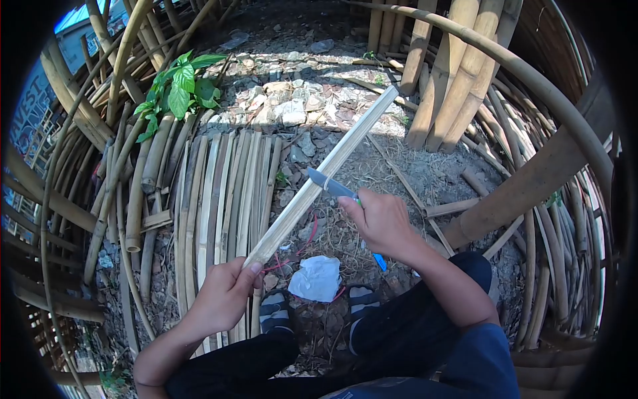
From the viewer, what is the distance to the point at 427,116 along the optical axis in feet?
2.115

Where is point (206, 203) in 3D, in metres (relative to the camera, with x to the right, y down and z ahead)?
(-0.395, -0.004, 0.669)

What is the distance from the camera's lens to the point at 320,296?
62.1 centimetres

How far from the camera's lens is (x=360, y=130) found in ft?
0.931

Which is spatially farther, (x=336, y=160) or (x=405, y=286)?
(x=405, y=286)

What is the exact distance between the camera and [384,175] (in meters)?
0.795

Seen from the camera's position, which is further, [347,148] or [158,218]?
[158,218]

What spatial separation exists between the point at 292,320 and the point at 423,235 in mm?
524

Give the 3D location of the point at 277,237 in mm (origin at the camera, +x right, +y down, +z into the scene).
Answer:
(-50, 44, 266)

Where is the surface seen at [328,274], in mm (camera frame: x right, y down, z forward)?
(43, 230, 651)

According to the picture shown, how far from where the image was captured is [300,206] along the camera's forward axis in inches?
10.71

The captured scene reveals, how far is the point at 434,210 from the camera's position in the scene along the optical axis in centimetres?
61.6

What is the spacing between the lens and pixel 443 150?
0.819 metres

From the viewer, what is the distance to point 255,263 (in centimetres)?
25.3

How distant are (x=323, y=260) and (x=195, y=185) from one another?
550 millimetres

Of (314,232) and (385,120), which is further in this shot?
(385,120)

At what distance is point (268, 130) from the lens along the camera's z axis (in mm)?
924

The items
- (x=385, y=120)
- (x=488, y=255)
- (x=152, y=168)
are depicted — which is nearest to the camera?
(x=488, y=255)

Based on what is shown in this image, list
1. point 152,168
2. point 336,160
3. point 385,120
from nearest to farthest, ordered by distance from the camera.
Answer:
point 336,160, point 152,168, point 385,120

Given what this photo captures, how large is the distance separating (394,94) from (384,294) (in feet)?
2.012

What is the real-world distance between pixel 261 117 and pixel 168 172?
0.531m

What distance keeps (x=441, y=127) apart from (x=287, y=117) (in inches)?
28.10

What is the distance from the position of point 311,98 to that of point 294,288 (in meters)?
0.874
